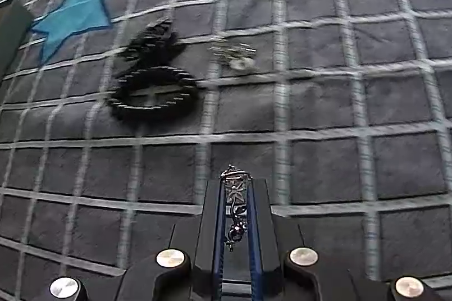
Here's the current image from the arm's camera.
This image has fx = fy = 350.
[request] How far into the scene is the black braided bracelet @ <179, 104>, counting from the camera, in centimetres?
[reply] approximately 20.4 centimetres
